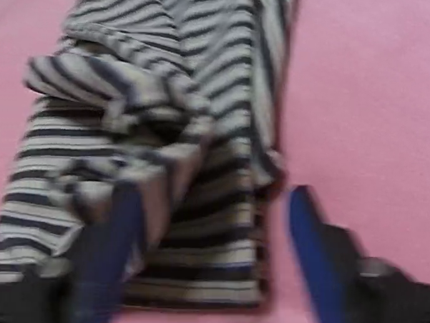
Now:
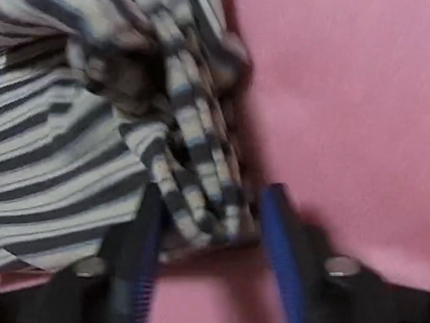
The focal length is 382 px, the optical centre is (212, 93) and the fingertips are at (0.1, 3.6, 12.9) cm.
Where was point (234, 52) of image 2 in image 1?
[274, 166]
